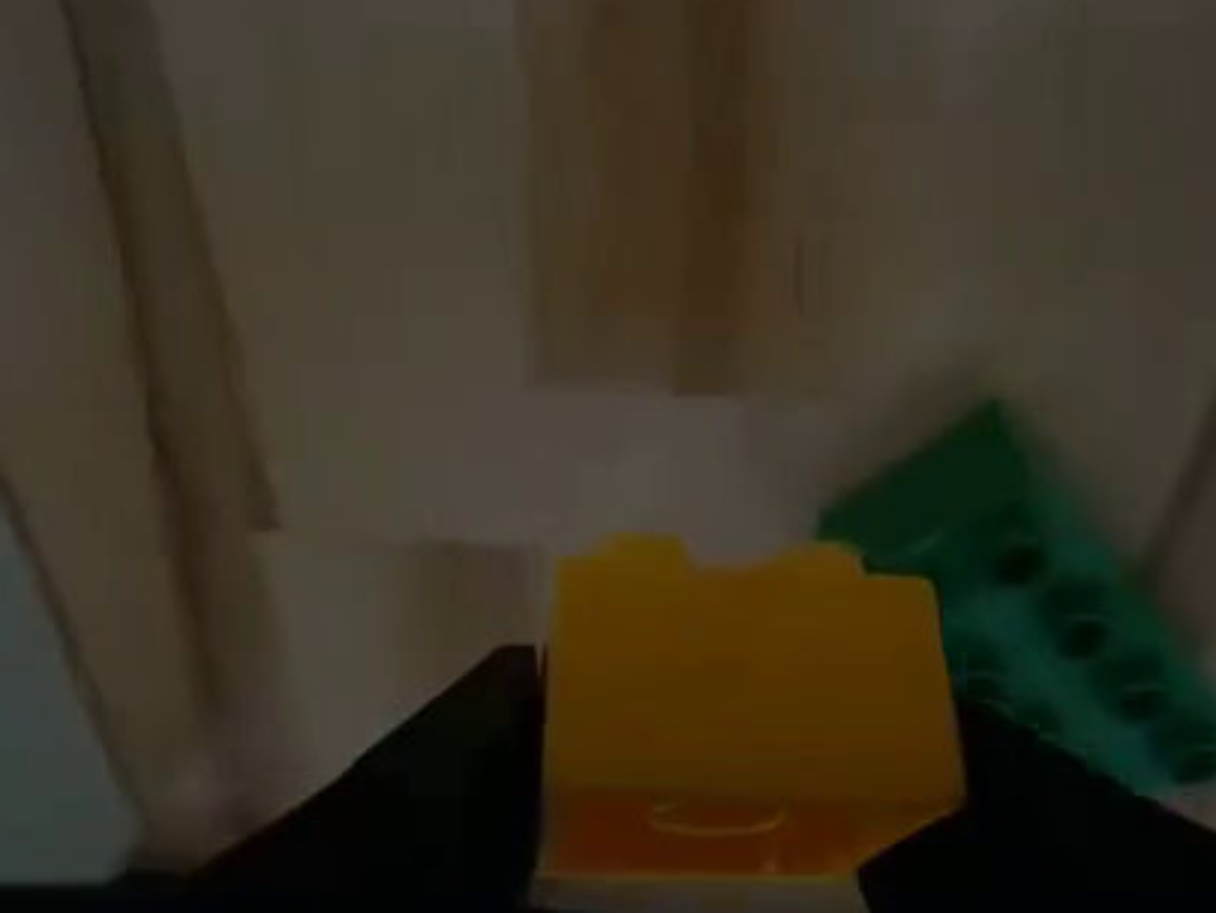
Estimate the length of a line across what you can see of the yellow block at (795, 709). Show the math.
Actual size ~ 3.2 cm
Opposite edges: (549, 706), (949, 711)
Size in the image = sqrt((949 - 549)**2 + (711 - 706)**2) = 400 px
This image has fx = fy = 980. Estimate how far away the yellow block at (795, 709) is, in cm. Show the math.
Distance = focal length * actual size / size in the image = 980 * 3.2 / 400 = 7.8 cm
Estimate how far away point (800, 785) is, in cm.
7.4
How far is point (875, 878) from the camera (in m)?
0.092
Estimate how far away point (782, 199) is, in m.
0.122
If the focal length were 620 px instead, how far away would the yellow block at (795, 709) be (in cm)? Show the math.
Distance = focal length * actual size / size in the image = 620 * 3.2 / 400 = 5.0 cm
